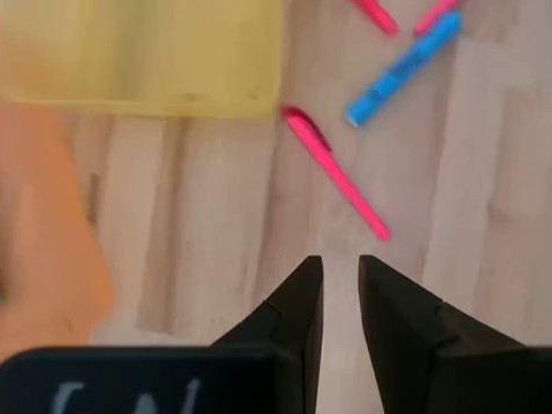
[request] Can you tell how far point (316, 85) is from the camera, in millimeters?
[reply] 308 mm
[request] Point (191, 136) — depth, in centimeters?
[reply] 31.7 cm
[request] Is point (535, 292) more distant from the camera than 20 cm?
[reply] Yes
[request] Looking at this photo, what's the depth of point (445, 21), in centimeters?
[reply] 28.5 cm
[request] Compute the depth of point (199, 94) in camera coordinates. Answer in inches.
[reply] 12.4 in
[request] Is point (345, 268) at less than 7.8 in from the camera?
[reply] No
